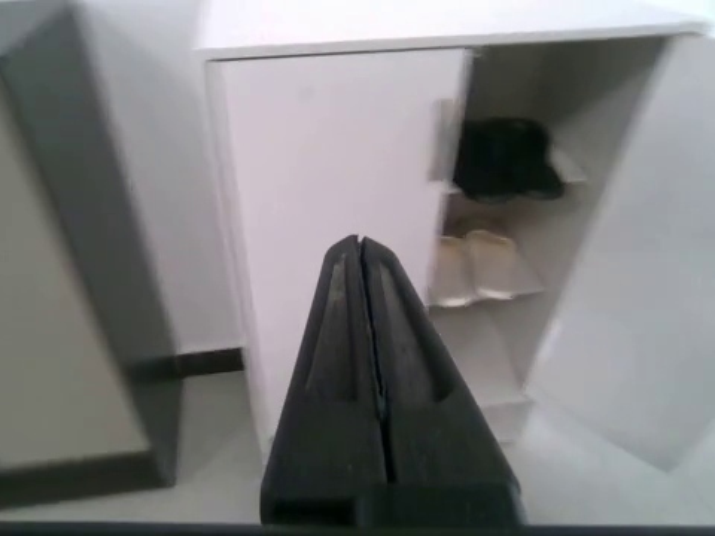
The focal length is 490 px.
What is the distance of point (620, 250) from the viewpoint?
2.061 ft

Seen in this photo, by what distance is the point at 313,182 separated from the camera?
497 mm

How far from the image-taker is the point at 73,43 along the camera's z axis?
1.784 feet

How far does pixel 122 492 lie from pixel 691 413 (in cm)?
87.4

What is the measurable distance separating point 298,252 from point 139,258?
341 millimetres

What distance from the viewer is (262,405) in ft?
2.327

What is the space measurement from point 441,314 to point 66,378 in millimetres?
647

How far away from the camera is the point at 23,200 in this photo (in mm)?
446

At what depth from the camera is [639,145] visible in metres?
0.562

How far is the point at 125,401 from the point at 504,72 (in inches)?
28.32

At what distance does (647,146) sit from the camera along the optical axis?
559 millimetres

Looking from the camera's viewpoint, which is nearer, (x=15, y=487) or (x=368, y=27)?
(x=368, y=27)

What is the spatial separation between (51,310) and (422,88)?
47.1 cm

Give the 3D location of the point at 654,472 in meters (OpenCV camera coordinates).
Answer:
(0.527, 0.365, 0.888)

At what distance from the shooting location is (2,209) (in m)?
0.446

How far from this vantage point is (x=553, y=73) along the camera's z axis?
700 millimetres

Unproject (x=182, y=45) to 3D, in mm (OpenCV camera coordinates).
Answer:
(-231, -294, 624)

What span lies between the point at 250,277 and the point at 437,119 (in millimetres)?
266

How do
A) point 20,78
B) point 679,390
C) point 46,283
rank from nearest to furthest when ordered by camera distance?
point 20,78
point 46,283
point 679,390

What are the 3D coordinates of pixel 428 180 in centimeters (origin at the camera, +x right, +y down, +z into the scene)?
(7.5, -9.3, 52.6)

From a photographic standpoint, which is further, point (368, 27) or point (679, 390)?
point (679, 390)

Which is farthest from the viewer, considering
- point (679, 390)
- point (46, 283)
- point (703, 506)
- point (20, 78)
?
point (703, 506)

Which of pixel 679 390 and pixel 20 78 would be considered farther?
pixel 679 390
